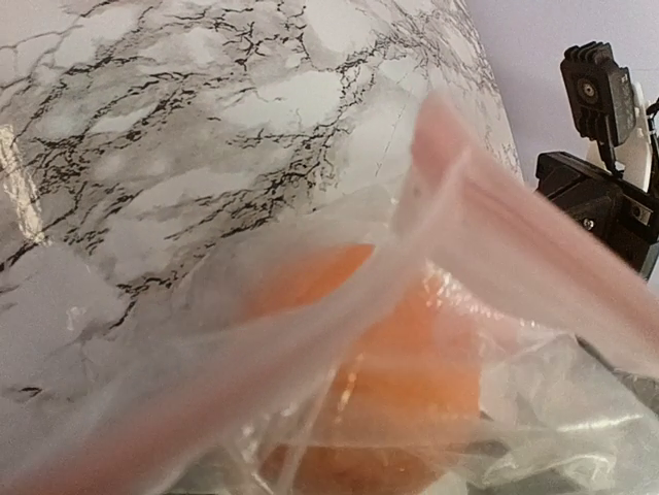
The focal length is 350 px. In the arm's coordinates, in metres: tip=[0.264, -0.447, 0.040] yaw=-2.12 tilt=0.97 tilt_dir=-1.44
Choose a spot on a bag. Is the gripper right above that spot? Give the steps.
Bag: pixel (335, 363)
Where the gripper would land: (294, 420)
Offset right in the image: about 0.019 m
Offset up in the image: about 0.017 m
Image right, in the arm's axes = (cos(yaw), sin(yaw)) = (cos(-2.12), sin(-2.12)) = (-0.522, -0.853)
Image up, in the arm's axes = (-sin(yaw), cos(yaw)) = (0.853, -0.522)
Move = offset right * image right + offset up * image up = 0.019 * (-0.522, -0.853) + 0.017 * (0.853, -0.522) = (0.005, -0.025) m
New position = tip + move = (0.264, -0.447) + (0.005, -0.025) = (0.269, -0.472) m
Length of the move = sqrt(0.005^2 + (-0.025)^2) = 0.025 m
Lined up (within 0.02 m)? 0.025 >= 0.02, so no
